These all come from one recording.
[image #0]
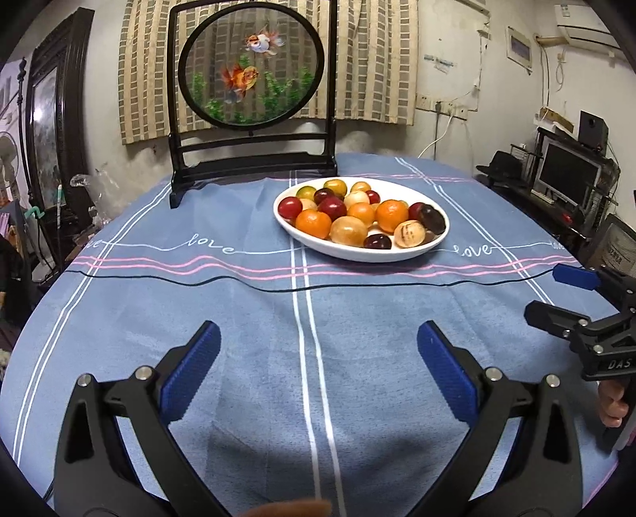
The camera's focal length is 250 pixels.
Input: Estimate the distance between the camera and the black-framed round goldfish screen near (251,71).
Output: 14.9 inches
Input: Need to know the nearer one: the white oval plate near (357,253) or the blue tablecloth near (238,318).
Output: the blue tablecloth
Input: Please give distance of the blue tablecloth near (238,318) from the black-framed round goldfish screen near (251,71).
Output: 18.0 inches
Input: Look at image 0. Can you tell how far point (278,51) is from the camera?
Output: 14.3 inches
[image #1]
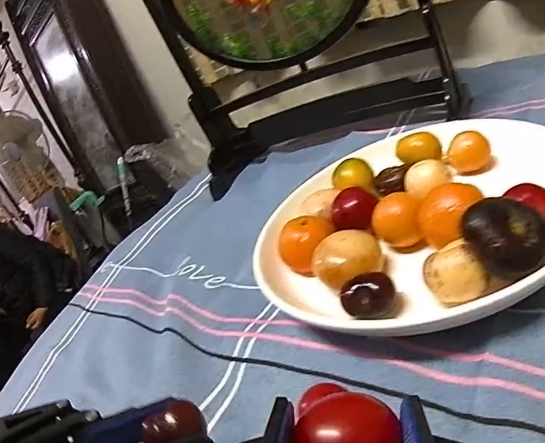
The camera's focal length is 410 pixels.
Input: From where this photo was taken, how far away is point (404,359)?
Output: 7.9 inches
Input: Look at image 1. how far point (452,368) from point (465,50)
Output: 39.7 inches
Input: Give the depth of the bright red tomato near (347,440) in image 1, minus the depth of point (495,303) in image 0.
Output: -4.7 inches
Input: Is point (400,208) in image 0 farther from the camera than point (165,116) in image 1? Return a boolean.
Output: false
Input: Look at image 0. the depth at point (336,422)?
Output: 5.3 inches
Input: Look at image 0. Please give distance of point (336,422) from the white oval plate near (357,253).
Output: 6.4 inches
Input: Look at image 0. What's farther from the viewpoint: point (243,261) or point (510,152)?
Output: point (510,152)
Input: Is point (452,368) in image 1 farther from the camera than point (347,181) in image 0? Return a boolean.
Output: false
